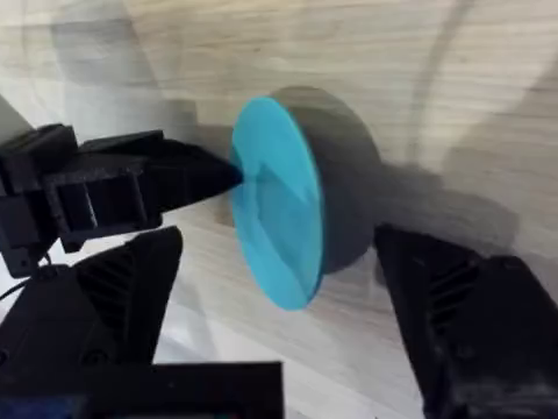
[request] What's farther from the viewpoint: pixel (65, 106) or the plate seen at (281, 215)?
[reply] pixel (65, 106)
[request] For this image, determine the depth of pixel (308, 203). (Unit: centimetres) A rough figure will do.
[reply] about 19 cm
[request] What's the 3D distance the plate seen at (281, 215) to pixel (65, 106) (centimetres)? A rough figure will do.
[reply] about 27 cm
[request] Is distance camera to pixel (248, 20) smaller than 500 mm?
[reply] yep
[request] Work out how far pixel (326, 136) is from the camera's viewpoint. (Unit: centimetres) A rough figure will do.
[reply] about 23 cm
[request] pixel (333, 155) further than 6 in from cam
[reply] yep
